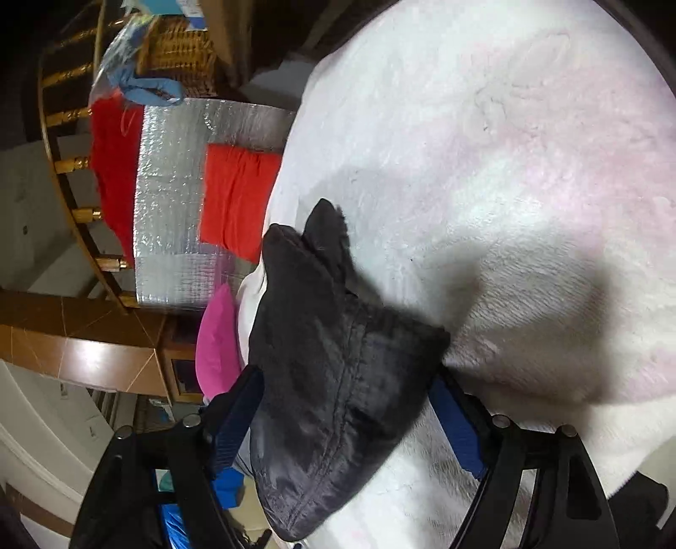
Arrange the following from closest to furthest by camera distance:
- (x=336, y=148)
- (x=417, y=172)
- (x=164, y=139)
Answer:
(x=417, y=172), (x=336, y=148), (x=164, y=139)

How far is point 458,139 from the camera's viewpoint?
11.9cm

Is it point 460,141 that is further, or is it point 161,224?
point 161,224

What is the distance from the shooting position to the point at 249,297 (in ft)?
2.465

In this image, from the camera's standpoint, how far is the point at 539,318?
0.275 ft

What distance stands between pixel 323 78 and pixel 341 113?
0.201 meters

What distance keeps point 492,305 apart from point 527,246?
3.2cm

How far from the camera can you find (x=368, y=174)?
0.210 metres

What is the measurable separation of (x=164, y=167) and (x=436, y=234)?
1068mm

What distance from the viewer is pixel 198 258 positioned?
1021mm

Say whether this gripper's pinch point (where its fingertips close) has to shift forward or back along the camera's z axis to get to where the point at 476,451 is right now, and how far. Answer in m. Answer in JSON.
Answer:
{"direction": "back", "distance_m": 0.066}

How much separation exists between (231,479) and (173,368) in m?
0.595

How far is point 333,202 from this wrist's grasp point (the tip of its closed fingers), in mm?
206

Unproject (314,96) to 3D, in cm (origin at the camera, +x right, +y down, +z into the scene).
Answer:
(-5.5, -39.9, 40.3)

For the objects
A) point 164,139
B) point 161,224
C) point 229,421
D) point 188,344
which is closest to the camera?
point 229,421

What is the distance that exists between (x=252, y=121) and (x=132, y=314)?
1.113m

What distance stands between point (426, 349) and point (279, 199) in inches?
21.94

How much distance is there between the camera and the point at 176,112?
0.629 m

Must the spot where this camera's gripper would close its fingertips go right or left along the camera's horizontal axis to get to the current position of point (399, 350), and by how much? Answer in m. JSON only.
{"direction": "right", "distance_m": 0.026}

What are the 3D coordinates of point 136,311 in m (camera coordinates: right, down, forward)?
(-1.092, 0.082, 1.065)

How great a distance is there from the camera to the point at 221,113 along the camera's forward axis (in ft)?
2.324

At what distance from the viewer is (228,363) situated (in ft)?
2.318

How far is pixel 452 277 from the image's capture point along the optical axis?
0.421 feet

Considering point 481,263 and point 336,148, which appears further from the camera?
point 336,148

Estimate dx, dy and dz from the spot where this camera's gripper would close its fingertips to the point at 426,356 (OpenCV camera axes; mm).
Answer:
(39, -8, -12)

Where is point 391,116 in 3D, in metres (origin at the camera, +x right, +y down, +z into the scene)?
(0.041, -0.151, 0.178)
